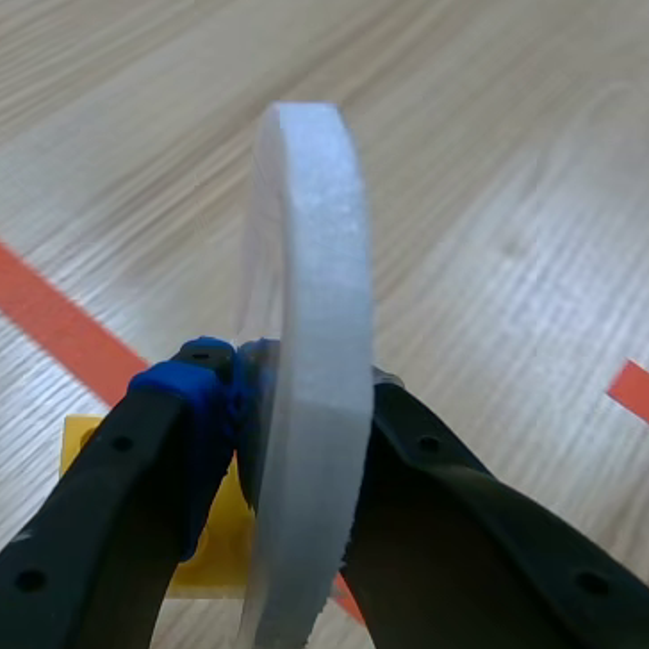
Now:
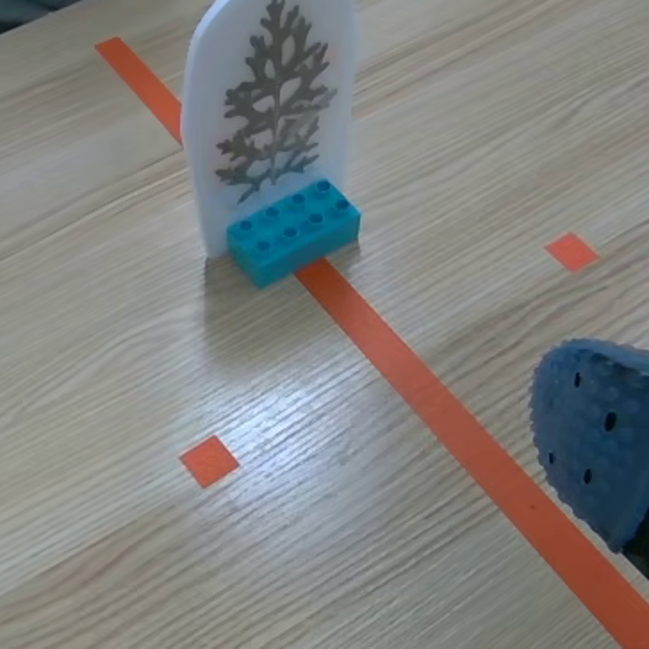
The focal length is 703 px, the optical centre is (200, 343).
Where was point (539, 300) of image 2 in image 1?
[636, 493]
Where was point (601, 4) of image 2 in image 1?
[502, 6]
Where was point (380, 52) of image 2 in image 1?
[248, 87]
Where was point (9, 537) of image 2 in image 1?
out of view
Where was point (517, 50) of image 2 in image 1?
[431, 74]
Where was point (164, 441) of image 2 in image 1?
out of view
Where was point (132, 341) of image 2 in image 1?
out of view
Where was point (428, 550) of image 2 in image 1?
out of view
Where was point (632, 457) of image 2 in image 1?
on the gripper
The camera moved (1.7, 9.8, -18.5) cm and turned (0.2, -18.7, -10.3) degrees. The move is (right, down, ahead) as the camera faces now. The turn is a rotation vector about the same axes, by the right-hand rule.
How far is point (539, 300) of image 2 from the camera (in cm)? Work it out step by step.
In image 1: (636, 493)
Lens distortion: small
Without the rotation = (636, 493) rotated by (-0.2, 18.7, 10.3) degrees = (1000, 670)
Parallax in x = 1000 - 539 = 461 px
Pixels from centre = 1000 - 200 = 800 px
Depth = (focal length * move right - pixels from centre * move ahead) / parallax = (703 * 1.7 - 800 * (-18.5)) / 461 = (1195.1 - (-14800)) / 461 = 15995.1 / 461 = 34.7 cm
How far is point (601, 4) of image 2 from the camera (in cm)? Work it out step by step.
In image 1: (502, 6)
Lens distortion: too large to triangulate
Estimated depth ~ 47.0 cm
